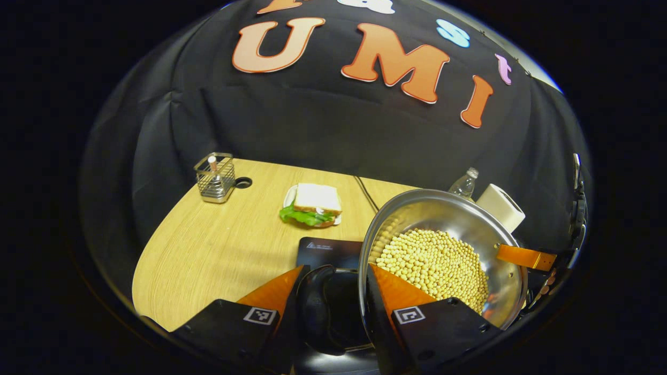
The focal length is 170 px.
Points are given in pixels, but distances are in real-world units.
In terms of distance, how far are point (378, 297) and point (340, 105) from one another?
22.46 inches

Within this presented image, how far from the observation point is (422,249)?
0.592 ft

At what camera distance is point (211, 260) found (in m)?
0.21

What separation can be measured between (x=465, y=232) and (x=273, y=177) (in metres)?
0.48

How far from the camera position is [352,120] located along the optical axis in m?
0.54

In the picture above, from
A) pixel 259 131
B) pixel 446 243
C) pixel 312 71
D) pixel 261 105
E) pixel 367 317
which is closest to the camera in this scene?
pixel 367 317

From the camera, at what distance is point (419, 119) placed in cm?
53.7

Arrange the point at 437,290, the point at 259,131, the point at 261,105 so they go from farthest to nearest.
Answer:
the point at 259,131
the point at 261,105
the point at 437,290

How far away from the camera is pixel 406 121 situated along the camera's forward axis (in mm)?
542

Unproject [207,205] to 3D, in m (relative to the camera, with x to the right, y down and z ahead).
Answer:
(-0.295, 0.045, 0.320)

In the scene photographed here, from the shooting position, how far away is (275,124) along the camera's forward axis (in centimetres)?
53.3

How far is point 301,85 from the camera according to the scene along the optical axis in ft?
1.50

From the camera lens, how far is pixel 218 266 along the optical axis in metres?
0.21

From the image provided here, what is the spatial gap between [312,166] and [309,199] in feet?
1.00

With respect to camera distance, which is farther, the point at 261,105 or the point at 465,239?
the point at 261,105

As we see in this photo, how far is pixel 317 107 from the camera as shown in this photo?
50.5 cm

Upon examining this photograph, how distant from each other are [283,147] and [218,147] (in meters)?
0.30

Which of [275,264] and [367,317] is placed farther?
[275,264]

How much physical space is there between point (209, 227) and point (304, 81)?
53.6 cm

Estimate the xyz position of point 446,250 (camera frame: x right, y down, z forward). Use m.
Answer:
(0.154, 0.095, 0.181)

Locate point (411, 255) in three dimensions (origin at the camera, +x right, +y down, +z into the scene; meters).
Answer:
(0.092, 0.090, 0.172)

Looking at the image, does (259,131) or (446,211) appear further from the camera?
(259,131)

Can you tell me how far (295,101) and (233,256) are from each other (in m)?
0.52
